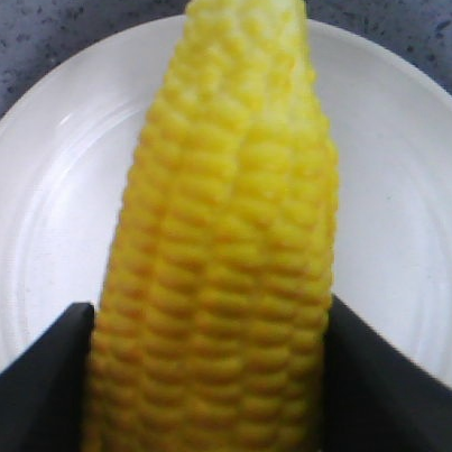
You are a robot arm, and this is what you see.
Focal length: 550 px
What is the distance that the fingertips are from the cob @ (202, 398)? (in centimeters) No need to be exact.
3
